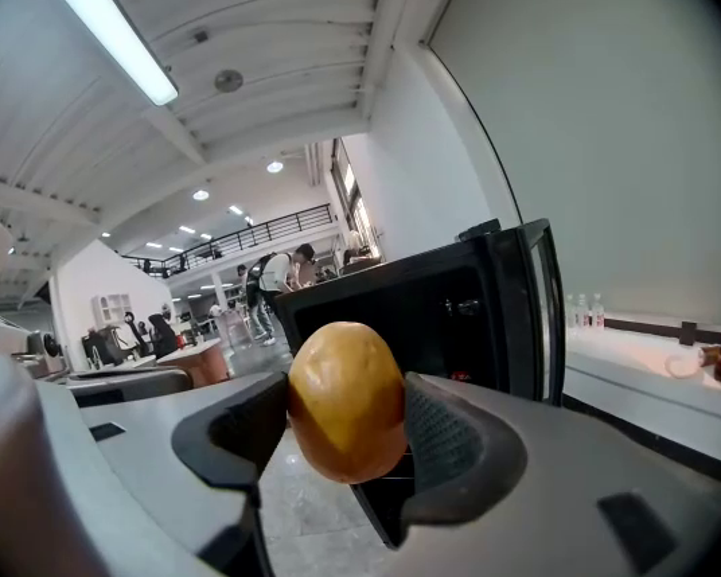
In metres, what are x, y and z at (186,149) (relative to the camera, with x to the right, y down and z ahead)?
(-1.773, -1.415, 1.386)

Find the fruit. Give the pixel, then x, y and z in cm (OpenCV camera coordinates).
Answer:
[345,400], at (-0.6, 5.0, 8.5)

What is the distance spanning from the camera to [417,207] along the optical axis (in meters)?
1.872

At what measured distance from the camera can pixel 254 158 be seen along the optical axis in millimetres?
1958

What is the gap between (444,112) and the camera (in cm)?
103.7

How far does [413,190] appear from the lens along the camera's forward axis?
182.0 centimetres

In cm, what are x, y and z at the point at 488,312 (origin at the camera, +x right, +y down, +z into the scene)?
(18.6, 3.7, 27.3)

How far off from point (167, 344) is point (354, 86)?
3942 mm

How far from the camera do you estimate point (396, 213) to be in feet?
7.832

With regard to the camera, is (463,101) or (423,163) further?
(423,163)

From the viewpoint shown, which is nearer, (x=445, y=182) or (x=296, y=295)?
(x=296, y=295)

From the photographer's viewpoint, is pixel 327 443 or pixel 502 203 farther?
pixel 502 203

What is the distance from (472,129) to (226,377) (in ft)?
10.884

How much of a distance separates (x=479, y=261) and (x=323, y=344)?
0.254 m

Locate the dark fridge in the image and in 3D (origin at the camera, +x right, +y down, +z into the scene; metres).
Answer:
(421, 312), at (0.108, 0.043, 0.356)

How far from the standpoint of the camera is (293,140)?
194.2cm

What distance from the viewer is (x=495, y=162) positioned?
106.8 centimetres

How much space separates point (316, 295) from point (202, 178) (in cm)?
273.2

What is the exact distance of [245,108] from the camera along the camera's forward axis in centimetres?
143.5
